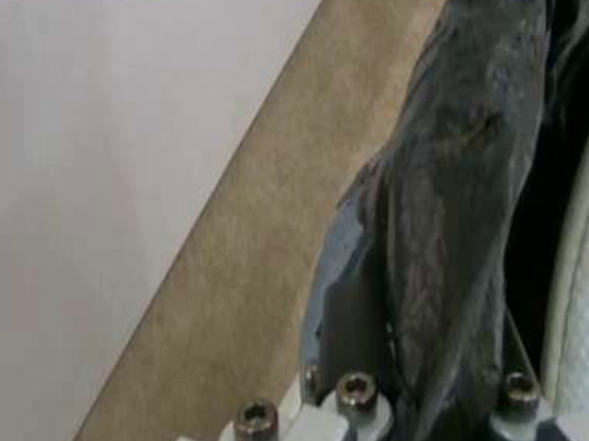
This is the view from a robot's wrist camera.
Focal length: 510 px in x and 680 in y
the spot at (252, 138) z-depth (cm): 69.6
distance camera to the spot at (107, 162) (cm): 46.2
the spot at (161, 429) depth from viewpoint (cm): 53.2
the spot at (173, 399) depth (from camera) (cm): 54.5
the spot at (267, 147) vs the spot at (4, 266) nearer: spot at (4, 266)
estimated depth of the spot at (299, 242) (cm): 63.3
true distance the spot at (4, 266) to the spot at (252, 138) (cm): 35.1
